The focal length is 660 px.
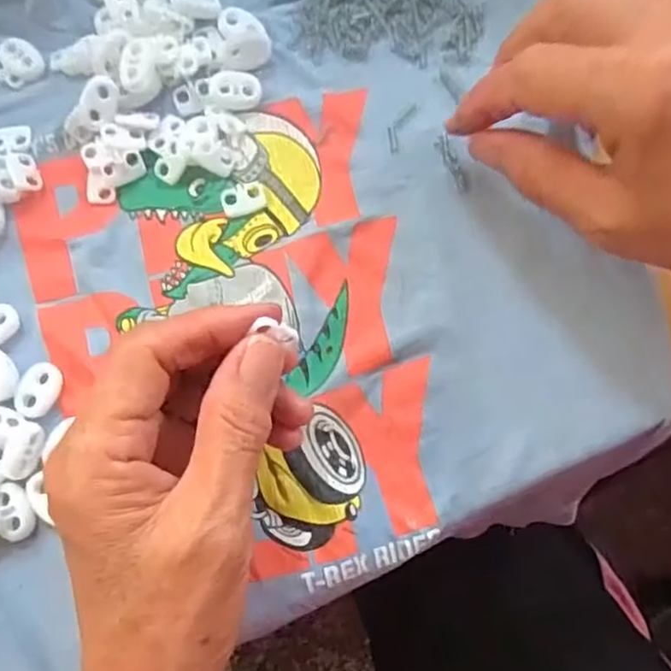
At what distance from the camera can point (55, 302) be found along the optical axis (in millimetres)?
270

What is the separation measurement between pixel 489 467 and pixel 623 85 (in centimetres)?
13.8

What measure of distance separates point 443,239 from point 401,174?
3.5 centimetres

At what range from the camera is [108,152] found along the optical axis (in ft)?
0.928

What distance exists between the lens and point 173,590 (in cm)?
18.2

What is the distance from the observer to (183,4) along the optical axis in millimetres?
299

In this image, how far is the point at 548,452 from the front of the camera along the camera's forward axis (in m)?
0.262

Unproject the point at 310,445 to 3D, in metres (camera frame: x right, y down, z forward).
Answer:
(-0.010, 0.044, 0.261)

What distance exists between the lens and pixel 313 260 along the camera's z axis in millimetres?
281

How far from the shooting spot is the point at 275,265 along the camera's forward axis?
280mm

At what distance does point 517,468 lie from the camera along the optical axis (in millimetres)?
260

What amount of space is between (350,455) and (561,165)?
5.15 inches

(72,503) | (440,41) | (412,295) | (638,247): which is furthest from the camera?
(440,41)

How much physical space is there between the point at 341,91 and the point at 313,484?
172 mm

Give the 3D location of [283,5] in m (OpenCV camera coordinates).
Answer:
(-0.024, -0.147, 0.307)

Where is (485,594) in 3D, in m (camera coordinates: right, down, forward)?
(0.089, 0.155, 0.391)

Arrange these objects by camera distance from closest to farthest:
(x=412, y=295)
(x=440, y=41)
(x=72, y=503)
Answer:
1. (x=72, y=503)
2. (x=412, y=295)
3. (x=440, y=41)

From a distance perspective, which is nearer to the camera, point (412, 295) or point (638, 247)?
point (638, 247)

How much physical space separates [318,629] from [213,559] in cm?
61.8

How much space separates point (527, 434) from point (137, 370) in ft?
0.505

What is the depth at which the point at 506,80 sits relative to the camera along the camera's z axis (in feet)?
0.787

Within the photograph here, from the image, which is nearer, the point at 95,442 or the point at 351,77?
the point at 95,442

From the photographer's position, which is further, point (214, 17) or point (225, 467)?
point (214, 17)
